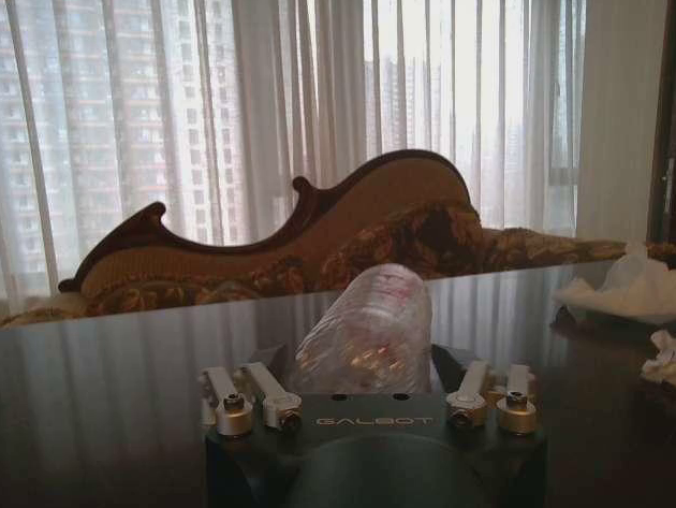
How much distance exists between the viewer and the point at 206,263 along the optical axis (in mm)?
1551

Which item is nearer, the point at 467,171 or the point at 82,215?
the point at 82,215

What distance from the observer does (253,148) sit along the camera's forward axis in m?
2.236

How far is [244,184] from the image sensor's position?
7.349 ft

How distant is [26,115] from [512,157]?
2692 millimetres

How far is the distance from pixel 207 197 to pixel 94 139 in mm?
571

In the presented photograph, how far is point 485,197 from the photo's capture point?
2.740m

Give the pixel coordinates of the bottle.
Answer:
(369, 333)

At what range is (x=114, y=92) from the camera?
6.548 feet

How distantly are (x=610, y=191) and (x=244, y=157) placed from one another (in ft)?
6.229

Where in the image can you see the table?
(123,385)

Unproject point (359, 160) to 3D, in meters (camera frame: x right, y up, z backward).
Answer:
(0.127, 0.534, -2.427)

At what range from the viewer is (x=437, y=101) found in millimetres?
2562

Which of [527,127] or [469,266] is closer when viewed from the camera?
[469,266]

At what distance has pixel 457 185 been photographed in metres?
1.900

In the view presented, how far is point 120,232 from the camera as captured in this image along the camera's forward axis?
1.531m

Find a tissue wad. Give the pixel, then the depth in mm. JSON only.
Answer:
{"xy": [627, 290], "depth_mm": 348}

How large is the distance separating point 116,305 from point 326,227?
828 millimetres

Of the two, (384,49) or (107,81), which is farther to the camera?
(384,49)

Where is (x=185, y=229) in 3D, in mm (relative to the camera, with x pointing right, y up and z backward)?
(-781, 127, -2164)
